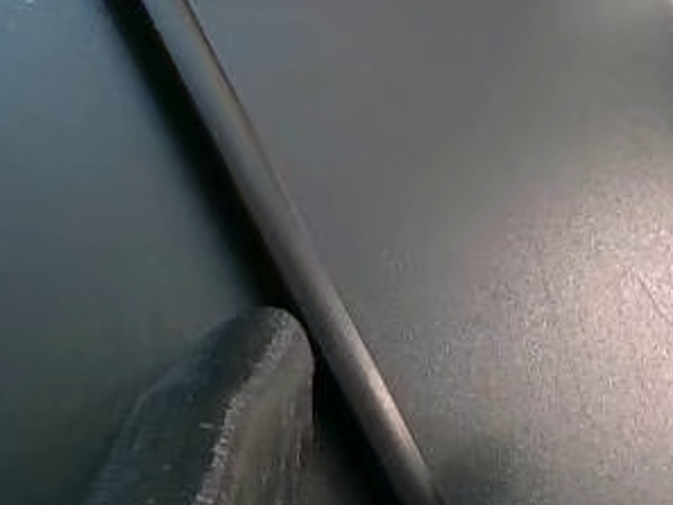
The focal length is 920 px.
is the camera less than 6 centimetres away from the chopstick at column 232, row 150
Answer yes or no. no
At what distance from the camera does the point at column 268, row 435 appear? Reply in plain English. 8.2 centimetres.
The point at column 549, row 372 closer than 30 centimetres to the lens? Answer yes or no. yes
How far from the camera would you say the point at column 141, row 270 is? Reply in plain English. About 11.7 centimetres from the camera.
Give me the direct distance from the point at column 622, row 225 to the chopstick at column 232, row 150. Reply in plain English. approx 6.5 centimetres
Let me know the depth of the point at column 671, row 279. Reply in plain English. Its depth is about 14.6 centimetres.
